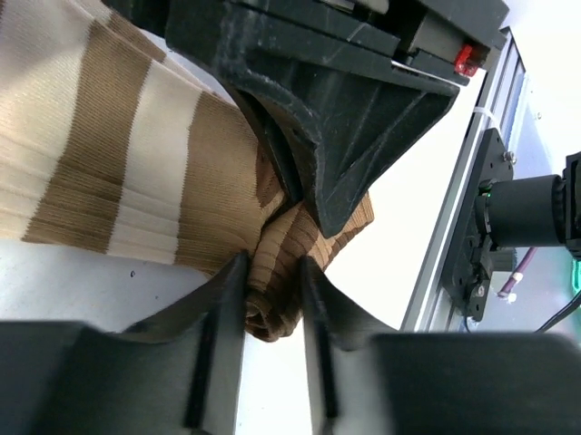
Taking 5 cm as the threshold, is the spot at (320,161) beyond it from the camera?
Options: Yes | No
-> Yes
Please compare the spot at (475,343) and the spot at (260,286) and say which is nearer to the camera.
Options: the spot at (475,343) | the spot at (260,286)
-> the spot at (475,343)
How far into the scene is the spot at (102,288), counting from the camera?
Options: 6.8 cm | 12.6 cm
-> 12.6 cm
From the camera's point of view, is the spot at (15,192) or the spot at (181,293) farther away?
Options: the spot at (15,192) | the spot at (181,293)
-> the spot at (181,293)
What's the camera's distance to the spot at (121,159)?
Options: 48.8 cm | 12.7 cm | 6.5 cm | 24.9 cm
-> 12.7 cm
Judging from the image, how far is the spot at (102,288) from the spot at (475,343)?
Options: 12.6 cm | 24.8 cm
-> 12.6 cm
